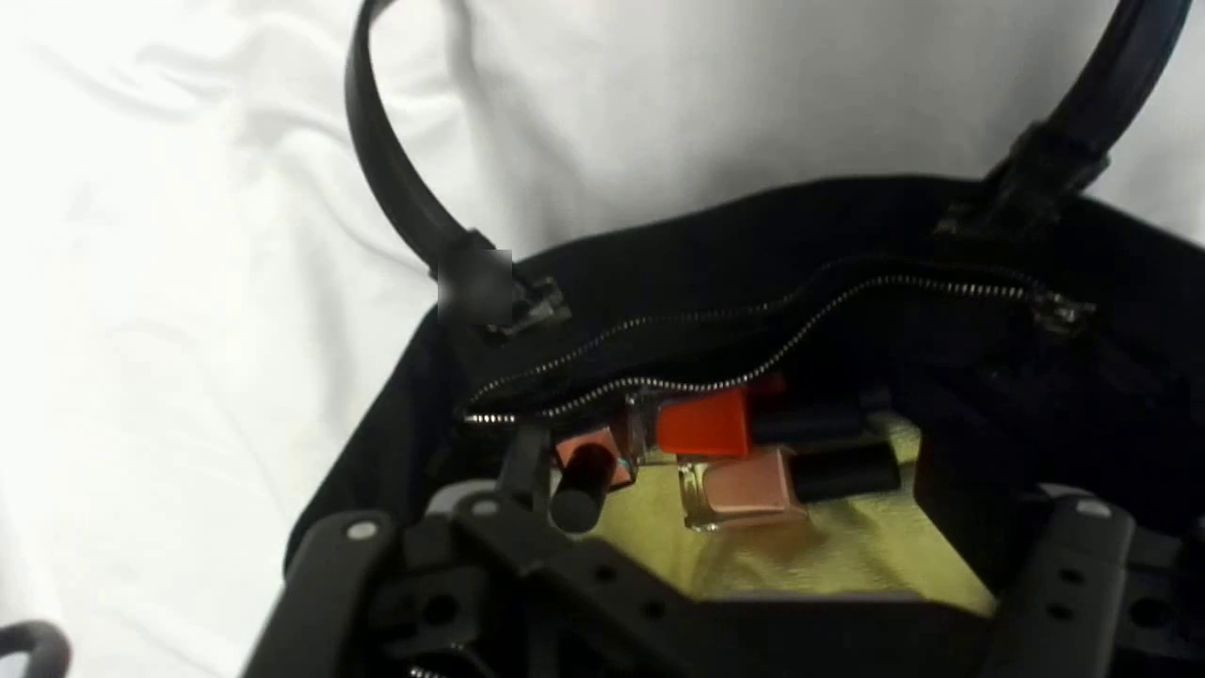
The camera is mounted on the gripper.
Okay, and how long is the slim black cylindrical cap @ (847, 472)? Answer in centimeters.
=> About 4 centimetres.
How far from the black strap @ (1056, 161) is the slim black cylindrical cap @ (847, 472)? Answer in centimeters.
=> About 13 centimetres.
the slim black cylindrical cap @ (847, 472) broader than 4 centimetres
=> No.
